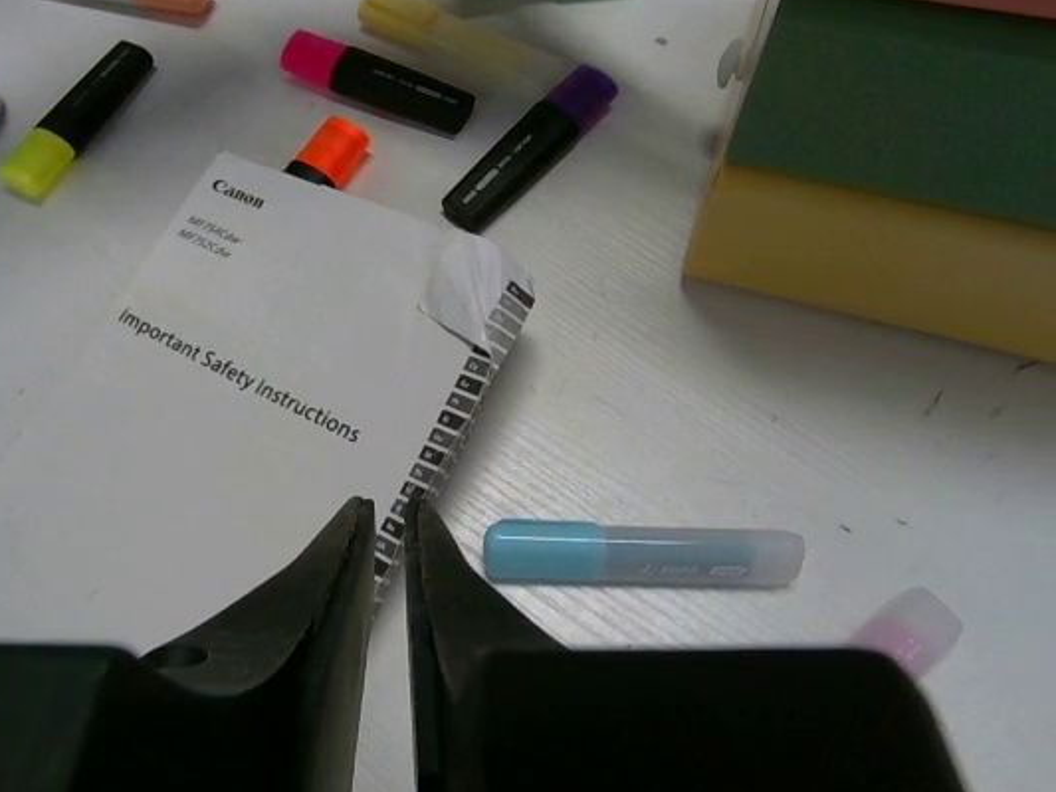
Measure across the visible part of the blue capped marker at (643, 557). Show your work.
Physical size ≈ 2.3 cm
Opposite edges: (643, 587), (644, 528)
Apparent size = √((644 − 643)² + (587 − 528)²) = 59 px
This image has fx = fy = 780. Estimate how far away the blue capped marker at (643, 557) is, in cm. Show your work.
Depth = focal length × physical size / apparent size = 780 × 2.3 / 59 = 30.4 cm
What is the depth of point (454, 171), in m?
0.385
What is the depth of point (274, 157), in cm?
39.9
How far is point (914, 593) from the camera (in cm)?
28.9
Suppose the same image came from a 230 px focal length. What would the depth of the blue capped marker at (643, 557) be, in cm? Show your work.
Depth = focal length × physical size / apparent size = 230 × 2.3 / 59 = 9.0 cm
